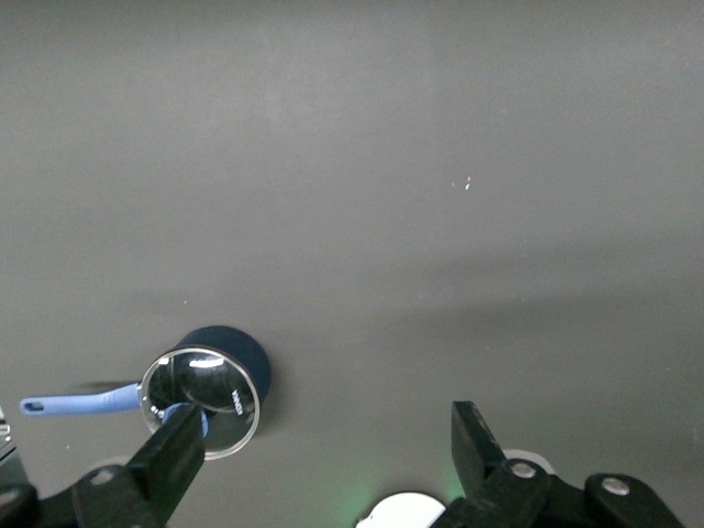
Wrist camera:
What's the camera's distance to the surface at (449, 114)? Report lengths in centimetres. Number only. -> 55.1
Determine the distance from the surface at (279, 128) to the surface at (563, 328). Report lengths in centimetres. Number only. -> 49.2
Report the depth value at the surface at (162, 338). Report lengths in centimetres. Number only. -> 66.7
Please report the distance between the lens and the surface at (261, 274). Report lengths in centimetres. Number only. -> 62.8
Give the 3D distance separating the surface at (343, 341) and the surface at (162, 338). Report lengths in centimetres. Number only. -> 28.7
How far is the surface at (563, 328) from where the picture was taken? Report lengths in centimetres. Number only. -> 61.8
